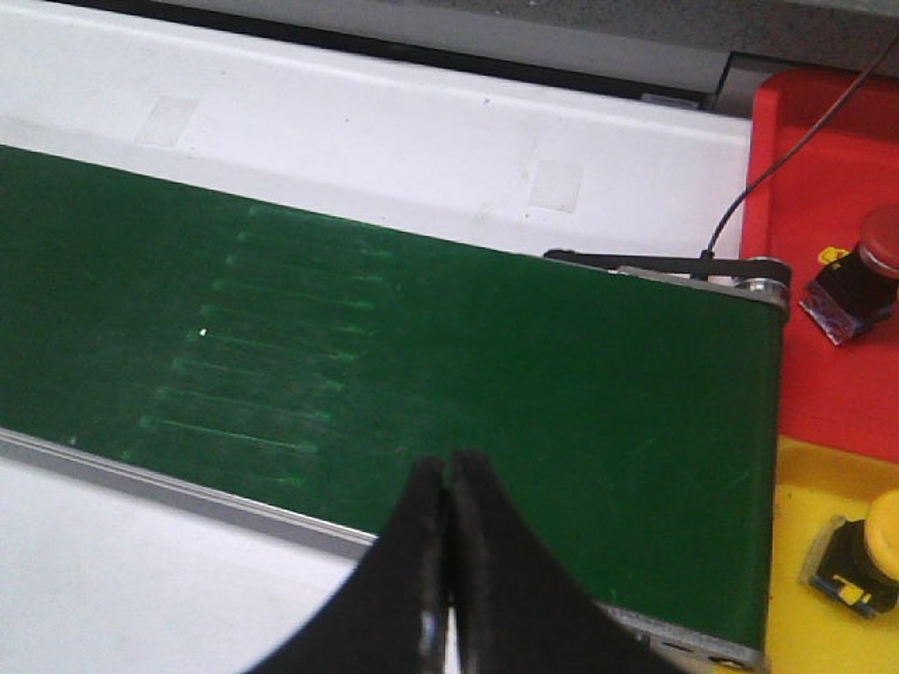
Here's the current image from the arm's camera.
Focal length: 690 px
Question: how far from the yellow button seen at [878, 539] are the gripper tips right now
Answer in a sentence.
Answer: I'd put it at 0.223 meters.

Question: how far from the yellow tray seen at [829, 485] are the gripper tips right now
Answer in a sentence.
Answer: I'd put it at 0.296 meters.

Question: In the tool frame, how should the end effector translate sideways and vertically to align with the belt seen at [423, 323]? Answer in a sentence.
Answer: It's 0.014 meters left and 0.043 meters down.

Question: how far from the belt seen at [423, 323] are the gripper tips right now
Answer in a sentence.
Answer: I'd put it at 0.208 meters.

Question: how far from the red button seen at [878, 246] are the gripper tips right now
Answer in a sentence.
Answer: I'd put it at 0.298 meters.

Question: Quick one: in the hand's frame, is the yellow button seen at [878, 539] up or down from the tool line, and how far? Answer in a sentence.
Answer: Move 0.099 meters down.

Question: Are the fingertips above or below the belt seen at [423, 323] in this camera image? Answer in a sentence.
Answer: In the camera image, the fingertips are below the belt seen at [423, 323].

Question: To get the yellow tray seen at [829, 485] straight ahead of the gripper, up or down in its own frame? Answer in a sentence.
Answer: Go down.

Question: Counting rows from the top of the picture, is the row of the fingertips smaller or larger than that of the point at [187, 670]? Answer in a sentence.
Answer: The row number is smaller for the fingertips.

